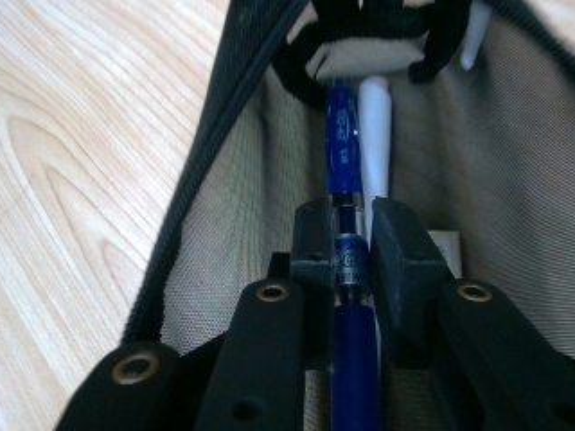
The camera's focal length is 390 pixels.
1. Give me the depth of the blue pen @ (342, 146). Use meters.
0.123
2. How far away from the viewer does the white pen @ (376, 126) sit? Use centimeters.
12.3
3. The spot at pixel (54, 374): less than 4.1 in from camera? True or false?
false
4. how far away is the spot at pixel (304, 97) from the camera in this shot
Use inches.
5.9
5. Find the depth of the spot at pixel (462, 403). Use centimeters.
6.3
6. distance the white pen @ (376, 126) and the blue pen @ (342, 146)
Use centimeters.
1.3
